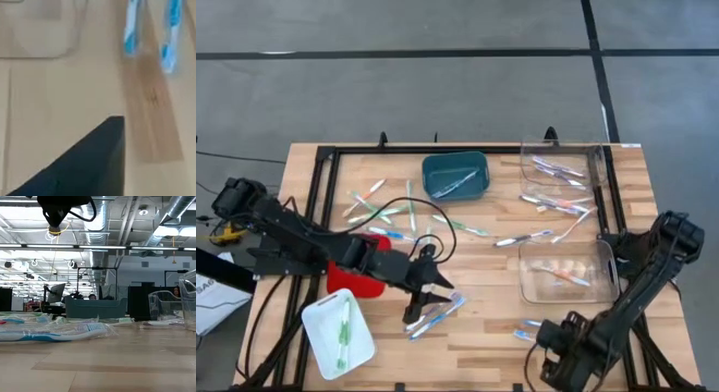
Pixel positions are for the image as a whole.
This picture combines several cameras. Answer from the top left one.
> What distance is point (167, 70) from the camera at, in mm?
Approx. 368 mm
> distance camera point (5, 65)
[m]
Approx. 0.358 m
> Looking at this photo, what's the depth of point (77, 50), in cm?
Approx. 37.5 cm
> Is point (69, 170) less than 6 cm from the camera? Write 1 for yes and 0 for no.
0
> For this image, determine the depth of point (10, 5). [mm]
Approx. 305 mm
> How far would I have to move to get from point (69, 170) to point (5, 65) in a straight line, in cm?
Approx. 29.4 cm
